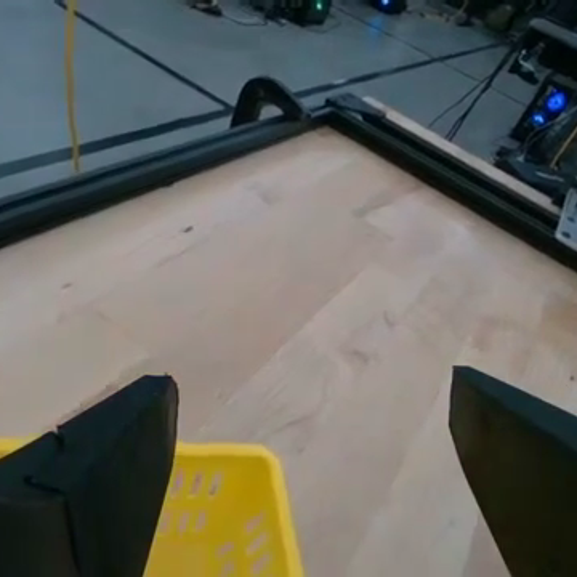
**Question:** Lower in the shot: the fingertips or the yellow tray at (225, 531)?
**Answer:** the yellow tray at (225, 531)

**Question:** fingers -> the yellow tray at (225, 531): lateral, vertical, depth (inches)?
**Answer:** left 1.0 inches / down 3.9 inches / forward 2.3 inches

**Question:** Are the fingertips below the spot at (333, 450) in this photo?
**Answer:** no

